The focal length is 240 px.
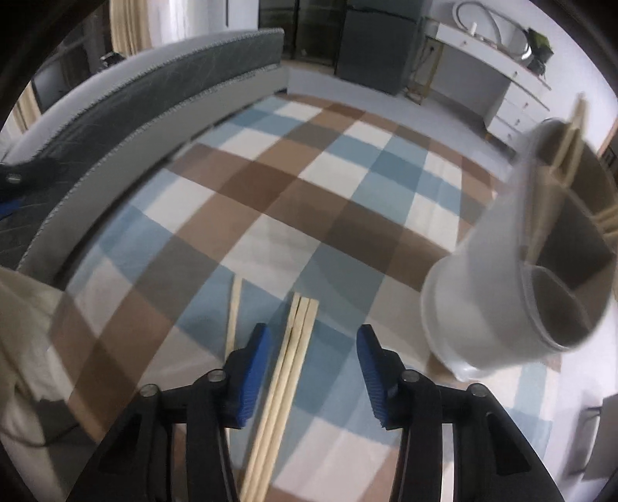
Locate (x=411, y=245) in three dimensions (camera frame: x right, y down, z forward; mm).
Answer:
(92, -21, 214)

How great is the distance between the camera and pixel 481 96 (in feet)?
3.964

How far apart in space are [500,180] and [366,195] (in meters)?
0.307

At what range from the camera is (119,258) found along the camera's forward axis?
0.177m

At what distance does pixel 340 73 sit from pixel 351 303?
1.815 metres

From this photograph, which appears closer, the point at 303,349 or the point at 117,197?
the point at 303,349

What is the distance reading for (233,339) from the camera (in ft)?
0.521

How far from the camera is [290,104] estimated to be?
338mm

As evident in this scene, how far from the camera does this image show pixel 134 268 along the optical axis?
0.175 metres

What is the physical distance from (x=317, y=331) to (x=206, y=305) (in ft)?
0.285

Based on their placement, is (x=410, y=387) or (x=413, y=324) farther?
(x=413, y=324)

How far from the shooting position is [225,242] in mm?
197

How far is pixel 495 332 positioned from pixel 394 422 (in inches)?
3.19

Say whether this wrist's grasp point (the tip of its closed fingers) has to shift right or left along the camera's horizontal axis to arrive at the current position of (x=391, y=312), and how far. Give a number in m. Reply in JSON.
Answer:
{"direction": "right", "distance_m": 0.059}

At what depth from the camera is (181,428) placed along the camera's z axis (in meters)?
0.121

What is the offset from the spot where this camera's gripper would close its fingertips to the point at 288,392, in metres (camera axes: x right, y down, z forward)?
(-0.019, 0.046, 0.014)

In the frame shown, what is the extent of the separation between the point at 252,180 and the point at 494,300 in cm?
23.7

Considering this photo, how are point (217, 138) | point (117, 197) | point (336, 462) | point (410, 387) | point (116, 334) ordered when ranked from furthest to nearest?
point (117, 197)
point (217, 138)
point (116, 334)
point (336, 462)
point (410, 387)

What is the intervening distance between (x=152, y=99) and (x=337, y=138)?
1.910 ft

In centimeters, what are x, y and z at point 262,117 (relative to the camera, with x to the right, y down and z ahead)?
(-8.1, -23.4, 31.0)

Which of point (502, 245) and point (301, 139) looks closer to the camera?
point (502, 245)

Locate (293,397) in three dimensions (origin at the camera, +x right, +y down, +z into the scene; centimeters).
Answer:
(-1.5, 8.7, 14.4)

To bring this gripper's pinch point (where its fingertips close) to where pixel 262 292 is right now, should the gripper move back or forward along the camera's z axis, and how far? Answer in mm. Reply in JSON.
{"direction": "forward", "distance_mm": 49}

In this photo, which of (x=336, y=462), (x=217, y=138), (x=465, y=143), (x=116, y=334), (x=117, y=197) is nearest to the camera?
(x=336, y=462)

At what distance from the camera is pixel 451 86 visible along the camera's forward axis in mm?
1304

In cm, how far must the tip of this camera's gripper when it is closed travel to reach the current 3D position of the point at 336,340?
4.3

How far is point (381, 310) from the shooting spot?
0.181 meters
